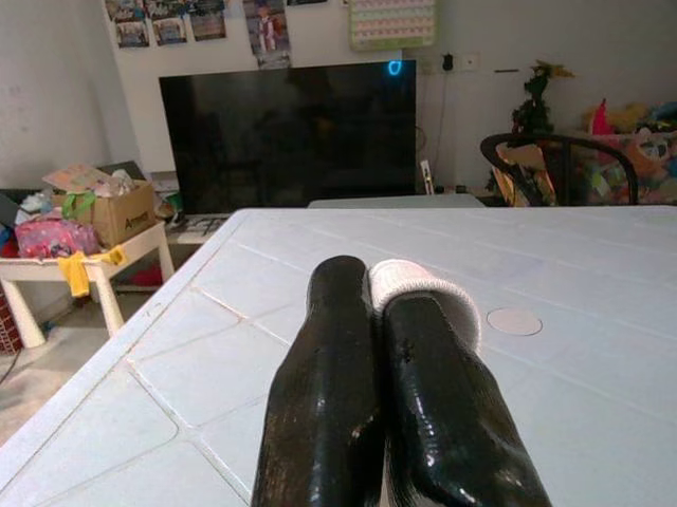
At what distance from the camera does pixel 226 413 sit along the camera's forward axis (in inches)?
11.42

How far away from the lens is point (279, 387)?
0.06 meters

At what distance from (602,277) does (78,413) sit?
515 mm

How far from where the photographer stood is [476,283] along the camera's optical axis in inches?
18.57

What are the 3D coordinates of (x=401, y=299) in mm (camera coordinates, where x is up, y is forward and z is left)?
(-8, 78, -10)

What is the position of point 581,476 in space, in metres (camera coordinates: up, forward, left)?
(-0.125, 0.242, -0.134)

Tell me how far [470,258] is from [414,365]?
50.0 cm

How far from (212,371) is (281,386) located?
296 mm

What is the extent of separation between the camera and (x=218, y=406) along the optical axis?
0.30m

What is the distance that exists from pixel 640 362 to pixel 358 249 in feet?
1.10

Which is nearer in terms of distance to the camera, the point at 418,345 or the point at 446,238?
the point at 418,345

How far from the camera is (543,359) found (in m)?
0.34

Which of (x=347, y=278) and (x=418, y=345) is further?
(x=347, y=278)

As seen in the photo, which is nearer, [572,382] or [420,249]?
[572,382]

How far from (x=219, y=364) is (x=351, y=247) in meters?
0.28

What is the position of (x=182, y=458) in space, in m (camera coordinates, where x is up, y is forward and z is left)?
(-0.122, 0.256, 0.097)

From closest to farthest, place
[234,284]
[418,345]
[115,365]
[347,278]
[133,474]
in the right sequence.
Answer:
[418,345]
[347,278]
[133,474]
[115,365]
[234,284]

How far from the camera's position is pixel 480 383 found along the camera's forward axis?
6.1 centimetres

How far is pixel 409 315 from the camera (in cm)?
7.3

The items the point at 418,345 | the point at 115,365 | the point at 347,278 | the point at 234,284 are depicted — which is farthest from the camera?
the point at 234,284

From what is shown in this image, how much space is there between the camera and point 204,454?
258 mm

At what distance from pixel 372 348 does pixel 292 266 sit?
0.47m

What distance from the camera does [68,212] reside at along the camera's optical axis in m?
1.69
